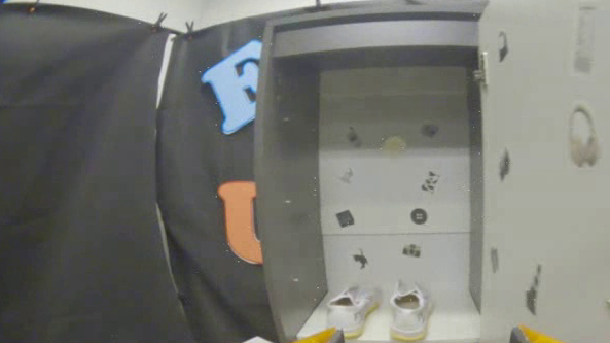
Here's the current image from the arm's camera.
- depth of pixel (472, 307): 22.3 inches
- camera range to pixel (240, 246): 42.3 inches
- depth of pixel (237, 149): 43.7 inches
- larger camera distance pixel (293, 310) or pixel (245, 317): pixel (245, 317)
